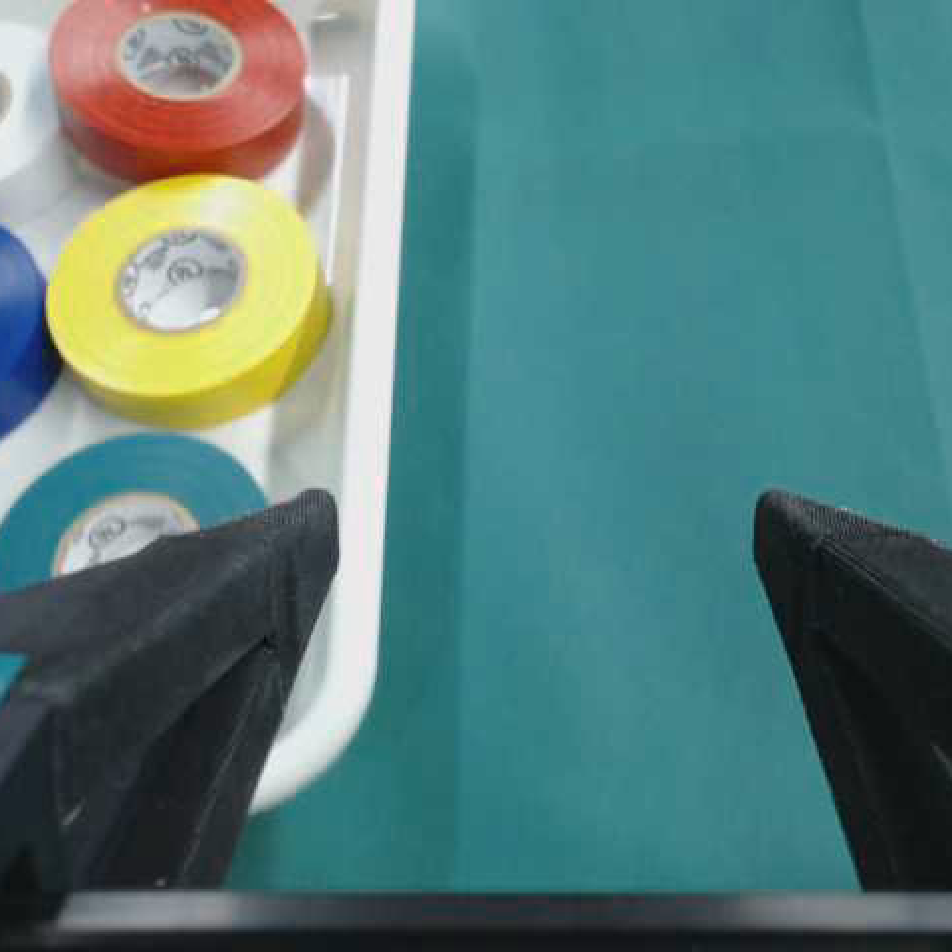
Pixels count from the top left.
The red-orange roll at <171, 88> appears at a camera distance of 37cm.
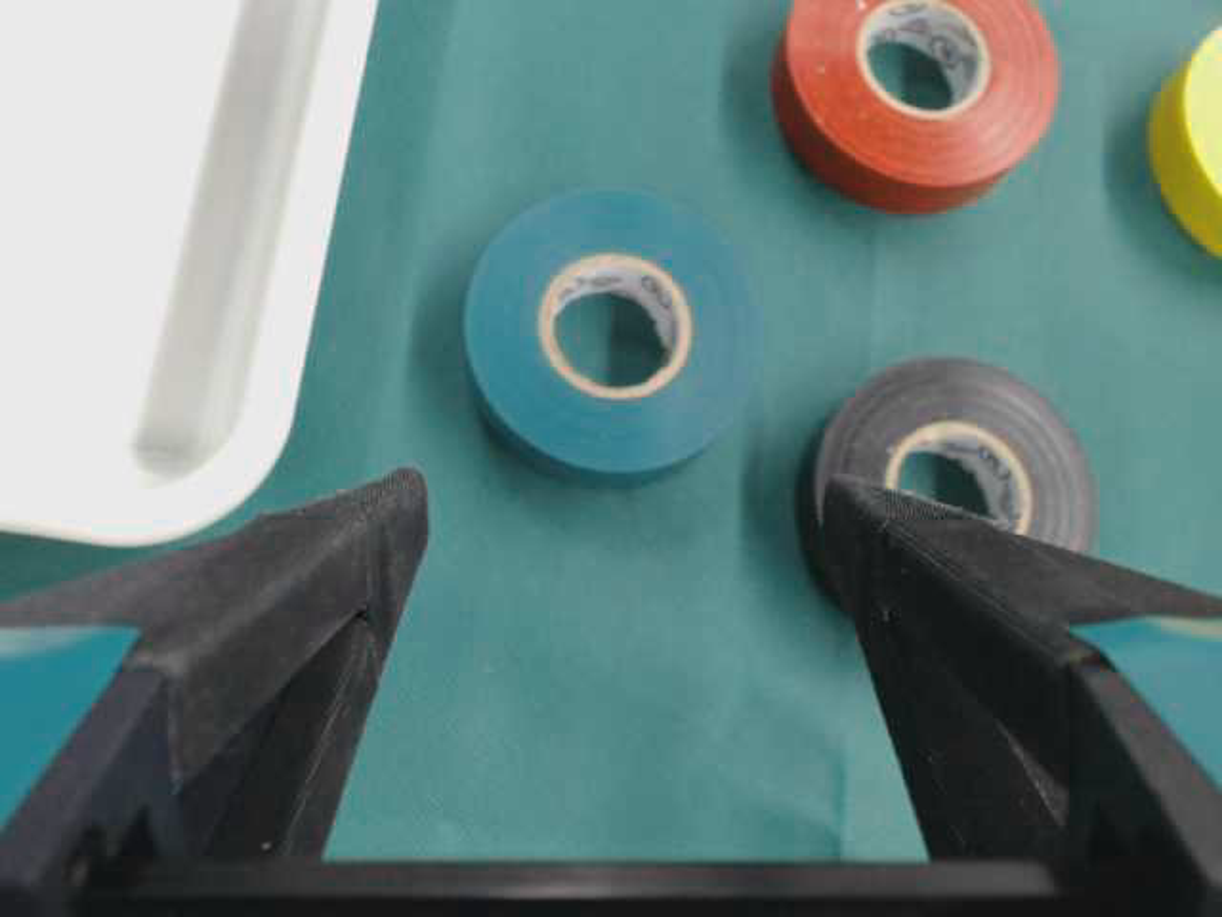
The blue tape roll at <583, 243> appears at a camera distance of 30cm.
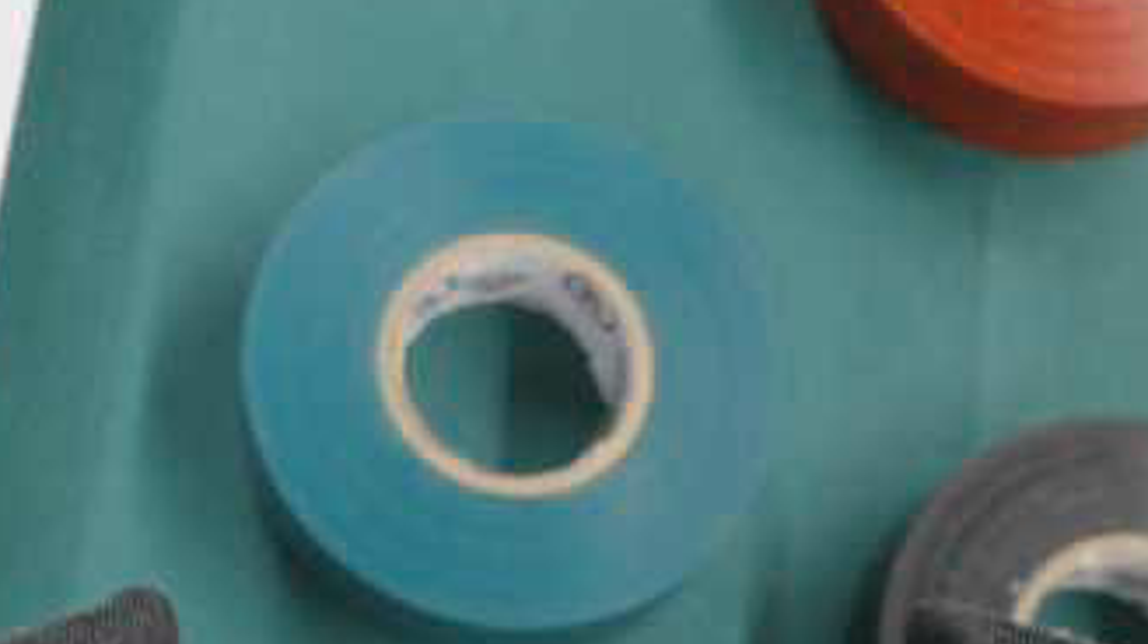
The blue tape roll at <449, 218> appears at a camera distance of 30cm.
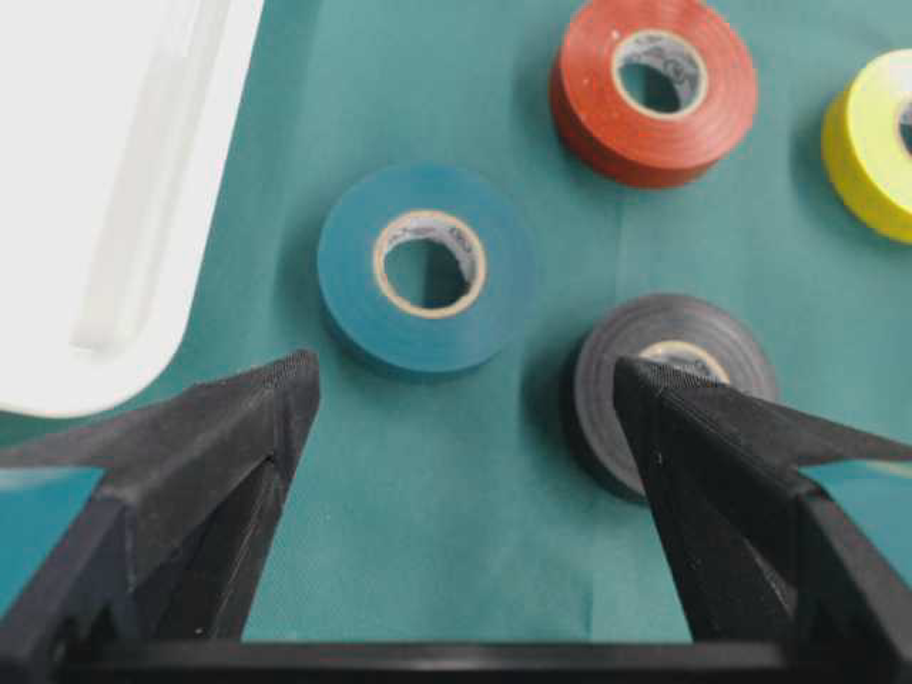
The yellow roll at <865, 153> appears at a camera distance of 33cm.
